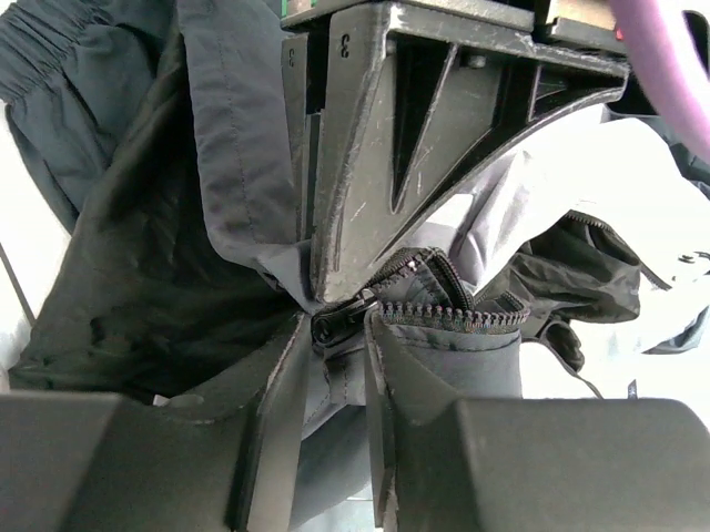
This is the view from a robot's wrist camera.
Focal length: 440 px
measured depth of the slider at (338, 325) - 6 inches
